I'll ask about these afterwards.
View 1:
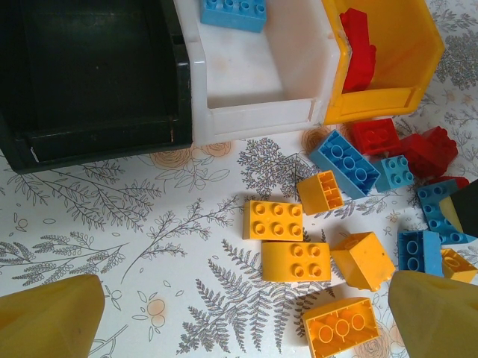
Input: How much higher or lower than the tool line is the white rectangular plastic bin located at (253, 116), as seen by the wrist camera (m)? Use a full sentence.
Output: In the gripper's own frame, the white rectangular plastic bin located at (253, 116)'s up/down displacement from the approach line is 0.015 m up.
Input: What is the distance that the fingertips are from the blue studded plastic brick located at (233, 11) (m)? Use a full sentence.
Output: Measured at the fingertips, my distance to the blue studded plastic brick located at (233, 11) is 0.273 m.
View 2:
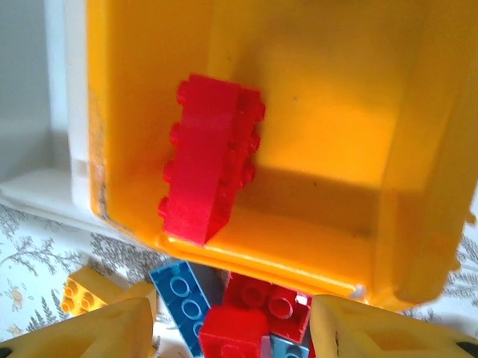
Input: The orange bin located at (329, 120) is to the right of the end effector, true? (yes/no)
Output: Yes
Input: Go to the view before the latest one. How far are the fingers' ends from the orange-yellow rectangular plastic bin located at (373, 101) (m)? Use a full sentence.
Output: The straight-line distance between the gripper tips and the orange-yellow rectangular plastic bin located at (373, 101) is 0.250 m.
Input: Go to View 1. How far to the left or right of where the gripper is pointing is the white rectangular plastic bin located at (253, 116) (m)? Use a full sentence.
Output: The lateral move that lines the hand up with the white rectangular plastic bin located at (253, 116) is 0.007 m right.
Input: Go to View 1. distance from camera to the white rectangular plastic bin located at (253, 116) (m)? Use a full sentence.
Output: The range from the camera to the white rectangular plastic bin located at (253, 116) is 0.235 m.
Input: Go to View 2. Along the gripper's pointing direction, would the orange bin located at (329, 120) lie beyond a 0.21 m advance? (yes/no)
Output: No
